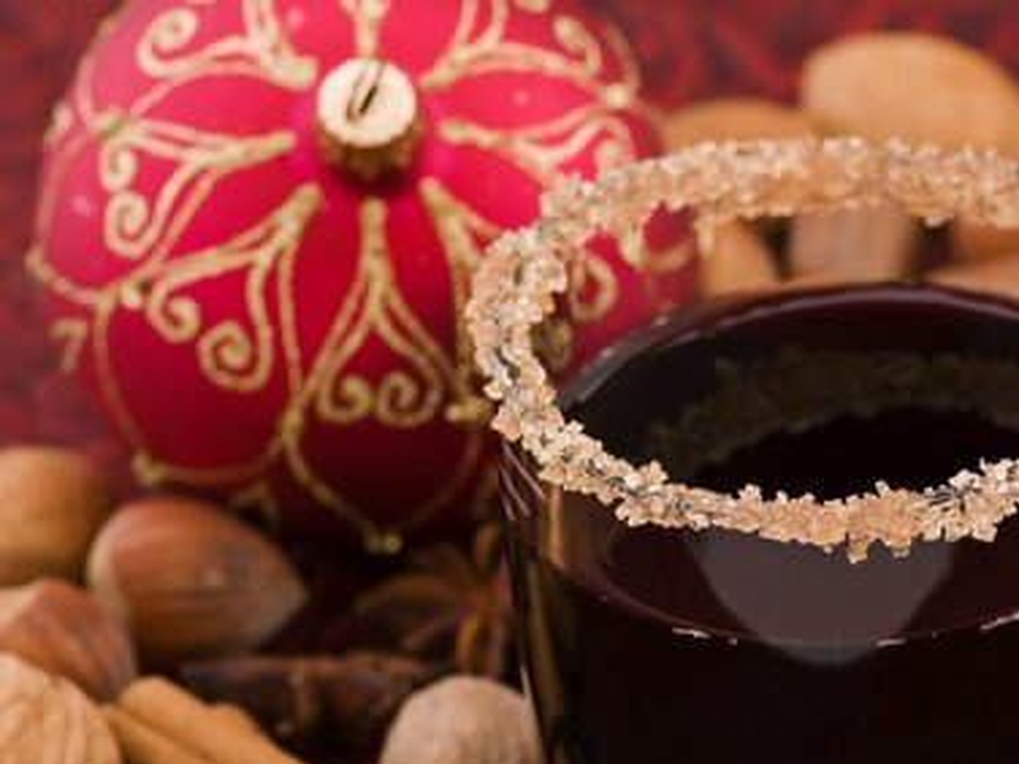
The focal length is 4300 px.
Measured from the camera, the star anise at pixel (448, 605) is 0.547 m away.
